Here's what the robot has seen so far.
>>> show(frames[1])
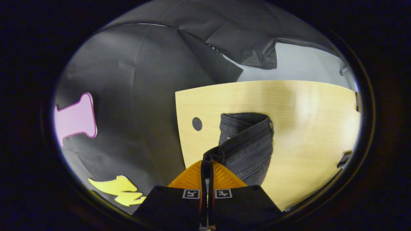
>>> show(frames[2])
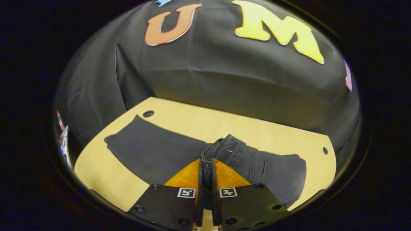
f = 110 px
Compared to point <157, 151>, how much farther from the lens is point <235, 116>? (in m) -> 0.174 meters
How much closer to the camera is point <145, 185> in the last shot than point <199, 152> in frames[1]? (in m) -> 0.272 meters
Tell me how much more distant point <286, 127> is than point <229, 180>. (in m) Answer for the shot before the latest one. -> 0.111 meters
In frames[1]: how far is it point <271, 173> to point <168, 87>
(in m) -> 0.537 meters
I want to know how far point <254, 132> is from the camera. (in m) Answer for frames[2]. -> 0.341 meters
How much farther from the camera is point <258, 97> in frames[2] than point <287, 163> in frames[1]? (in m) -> 0.151 meters
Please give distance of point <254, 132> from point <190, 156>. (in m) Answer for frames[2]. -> 0.240 meters
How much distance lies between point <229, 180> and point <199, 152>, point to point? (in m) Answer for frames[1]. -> 0.368 meters
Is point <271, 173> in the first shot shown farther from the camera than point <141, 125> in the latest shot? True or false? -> False
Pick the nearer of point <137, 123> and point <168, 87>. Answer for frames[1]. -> Point <137, 123>
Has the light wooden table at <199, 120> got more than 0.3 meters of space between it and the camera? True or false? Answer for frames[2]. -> True
